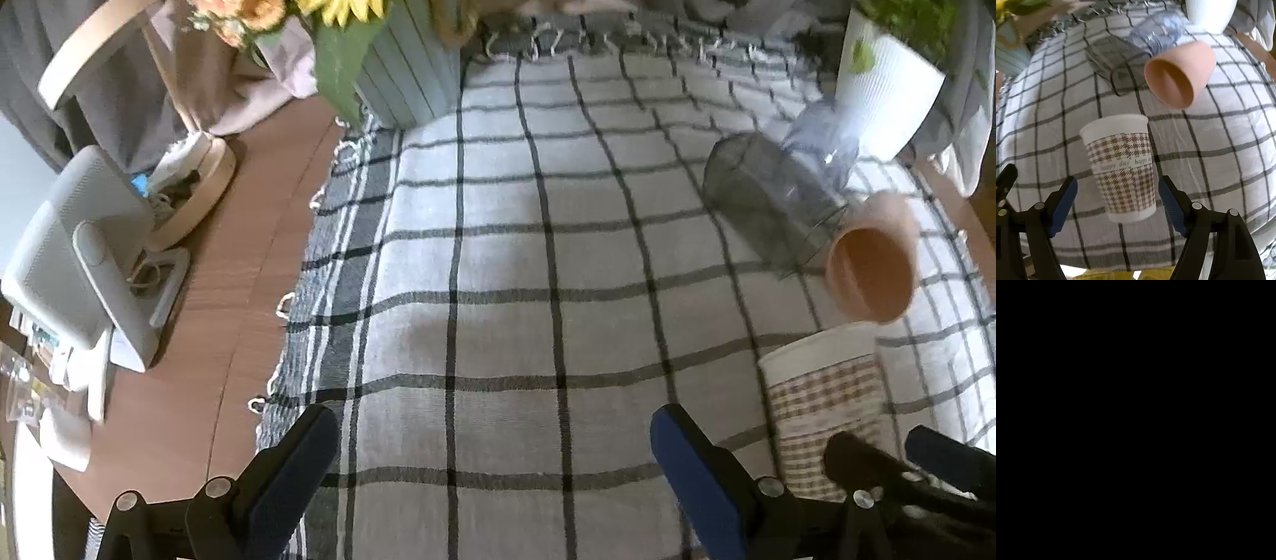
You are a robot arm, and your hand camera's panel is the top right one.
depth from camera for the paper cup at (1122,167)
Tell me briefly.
In camera coordinates, the paper cup at (1122,167) has a depth of 0.11 m.
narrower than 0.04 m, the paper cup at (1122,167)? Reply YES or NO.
NO
